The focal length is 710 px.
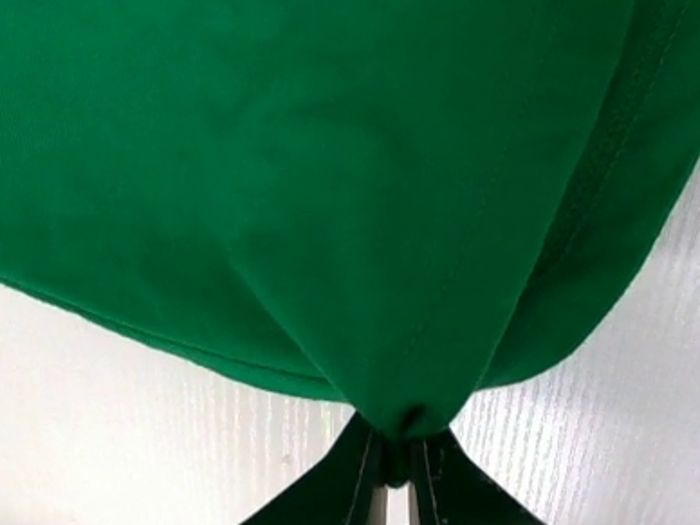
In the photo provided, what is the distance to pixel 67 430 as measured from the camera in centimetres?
29.1

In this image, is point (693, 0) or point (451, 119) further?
point (451, 119)

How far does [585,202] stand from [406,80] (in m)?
0.05

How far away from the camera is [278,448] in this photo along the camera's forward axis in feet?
0.82

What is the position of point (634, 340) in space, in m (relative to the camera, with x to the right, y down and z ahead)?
(0.077, 0.021, 0.184)

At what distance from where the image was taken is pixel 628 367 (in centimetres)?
18.8

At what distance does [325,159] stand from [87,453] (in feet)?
0.60

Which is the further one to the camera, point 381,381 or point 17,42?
point 17,42

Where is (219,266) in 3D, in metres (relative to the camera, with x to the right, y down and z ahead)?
(-0.037, 0.001, 0.205)

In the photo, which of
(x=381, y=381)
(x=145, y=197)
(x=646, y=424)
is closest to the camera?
(x=381, y=381)

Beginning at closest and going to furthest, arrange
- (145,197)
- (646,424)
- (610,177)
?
1. (610,177)
2. (646,424)
3. (145,197)

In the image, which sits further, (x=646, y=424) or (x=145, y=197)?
(x=145, y=197)

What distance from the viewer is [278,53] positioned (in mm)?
186

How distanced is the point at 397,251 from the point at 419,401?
5.0cm

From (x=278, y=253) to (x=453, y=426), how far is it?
80 mm

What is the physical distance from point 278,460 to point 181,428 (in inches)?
1.59

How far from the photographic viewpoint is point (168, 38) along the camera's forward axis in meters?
0.20

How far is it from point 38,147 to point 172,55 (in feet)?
0.18

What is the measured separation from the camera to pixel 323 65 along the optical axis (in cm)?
18.2

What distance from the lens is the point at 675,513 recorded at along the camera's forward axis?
0.663 feet

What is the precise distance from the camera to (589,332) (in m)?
0.18

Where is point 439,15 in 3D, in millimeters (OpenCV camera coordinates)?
(21, -56, 165)

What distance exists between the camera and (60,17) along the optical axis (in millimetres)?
206
